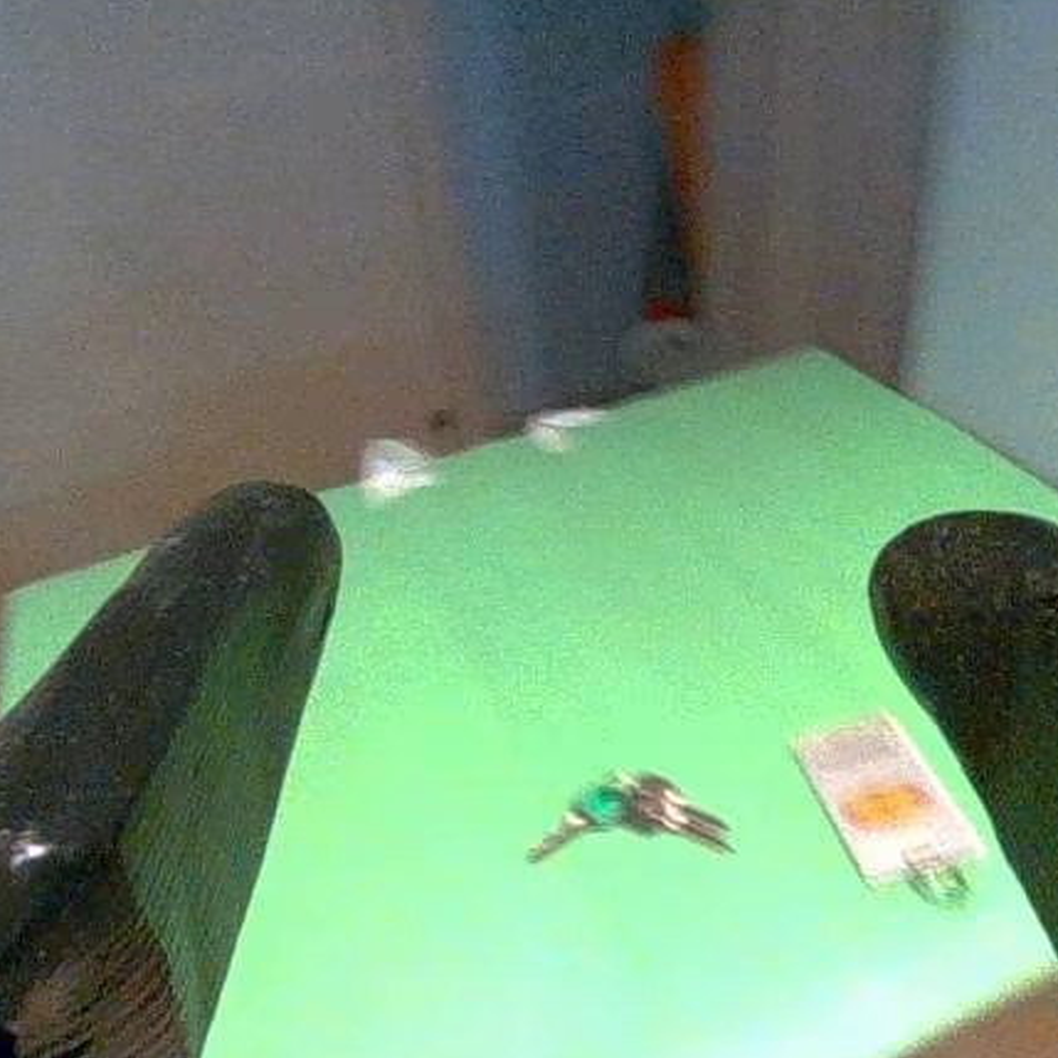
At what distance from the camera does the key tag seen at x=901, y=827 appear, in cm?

around 39.3 centimeters

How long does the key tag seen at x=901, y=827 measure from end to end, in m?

around 0.085 meters

